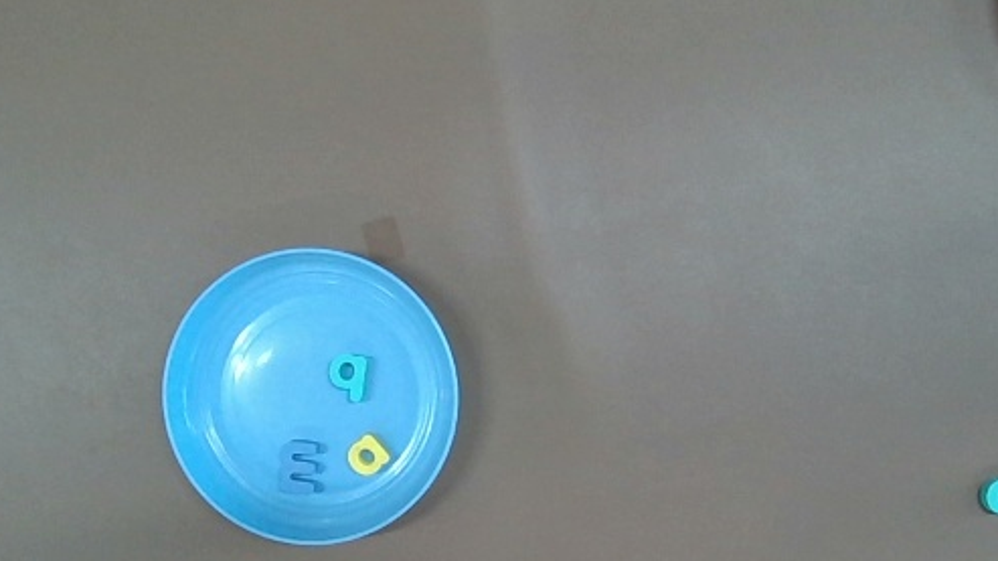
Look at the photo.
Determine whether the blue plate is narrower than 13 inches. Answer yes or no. yes
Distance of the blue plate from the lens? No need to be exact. 21 inches
